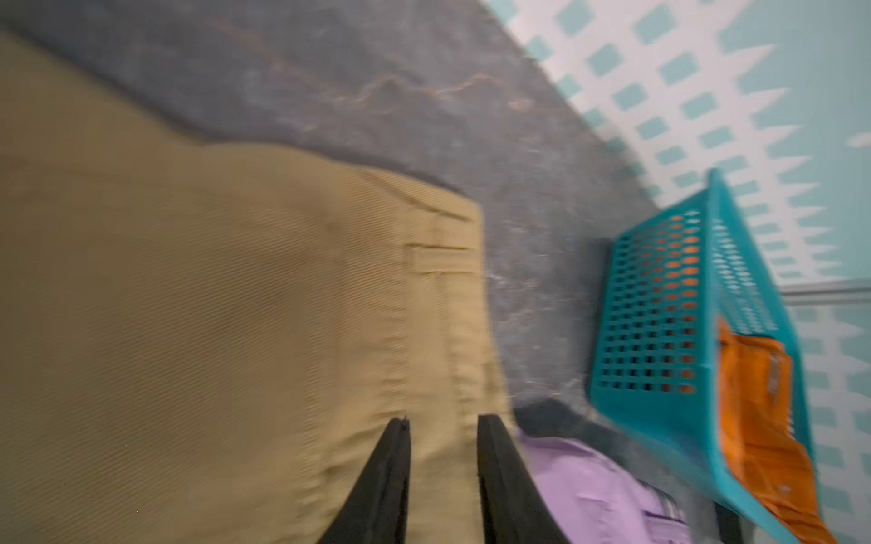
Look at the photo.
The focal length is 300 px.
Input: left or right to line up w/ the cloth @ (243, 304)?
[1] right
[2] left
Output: 2
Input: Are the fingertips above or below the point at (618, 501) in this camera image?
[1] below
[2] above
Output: 2
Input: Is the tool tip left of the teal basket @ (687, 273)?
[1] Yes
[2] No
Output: 1
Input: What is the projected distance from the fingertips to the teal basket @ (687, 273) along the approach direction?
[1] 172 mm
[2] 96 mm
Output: 1
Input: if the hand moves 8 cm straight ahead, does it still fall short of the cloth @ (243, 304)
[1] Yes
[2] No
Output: 2
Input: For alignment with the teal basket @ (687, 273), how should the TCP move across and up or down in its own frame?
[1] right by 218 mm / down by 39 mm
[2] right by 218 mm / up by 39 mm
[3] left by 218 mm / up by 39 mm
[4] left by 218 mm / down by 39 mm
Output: 1
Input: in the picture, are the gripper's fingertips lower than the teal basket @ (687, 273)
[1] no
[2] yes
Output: 2
